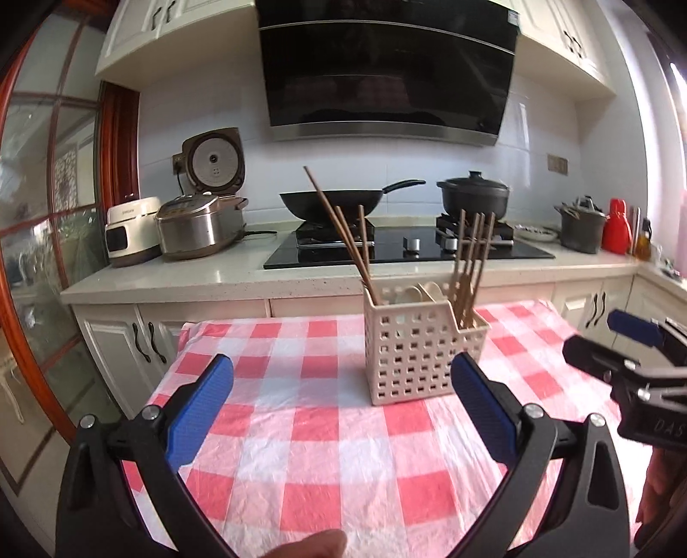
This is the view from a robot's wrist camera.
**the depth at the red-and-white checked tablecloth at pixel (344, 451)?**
24.8 cm.

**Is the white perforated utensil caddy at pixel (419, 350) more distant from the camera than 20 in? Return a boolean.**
False

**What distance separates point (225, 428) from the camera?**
27.3 cm.

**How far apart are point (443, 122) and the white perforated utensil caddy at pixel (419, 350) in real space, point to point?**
90.3 cm.

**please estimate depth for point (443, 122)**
80.7 cm.

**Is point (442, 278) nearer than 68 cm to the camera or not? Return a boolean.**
True

